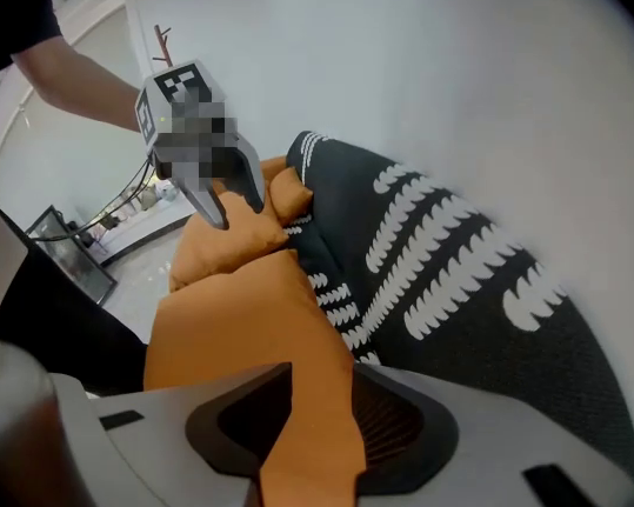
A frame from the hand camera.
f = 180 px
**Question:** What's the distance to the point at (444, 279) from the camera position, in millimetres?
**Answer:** 191 millimetres.

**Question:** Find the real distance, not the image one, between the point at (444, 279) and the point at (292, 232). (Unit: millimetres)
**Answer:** 468 millimetres.

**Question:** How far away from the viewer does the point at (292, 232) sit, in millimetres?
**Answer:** 580 millimetres.

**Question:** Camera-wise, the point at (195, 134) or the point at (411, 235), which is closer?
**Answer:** The point at (195, 134).

